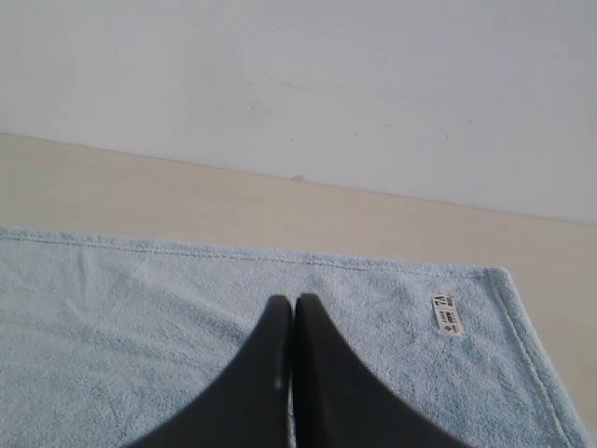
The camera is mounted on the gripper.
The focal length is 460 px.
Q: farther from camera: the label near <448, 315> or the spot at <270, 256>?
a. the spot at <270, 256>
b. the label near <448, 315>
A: a
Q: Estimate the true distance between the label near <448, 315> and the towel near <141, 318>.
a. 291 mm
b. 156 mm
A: a
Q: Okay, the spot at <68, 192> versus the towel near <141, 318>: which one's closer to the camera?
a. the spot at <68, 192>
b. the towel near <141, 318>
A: b
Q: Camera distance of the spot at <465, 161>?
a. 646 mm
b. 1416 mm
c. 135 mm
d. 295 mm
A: a
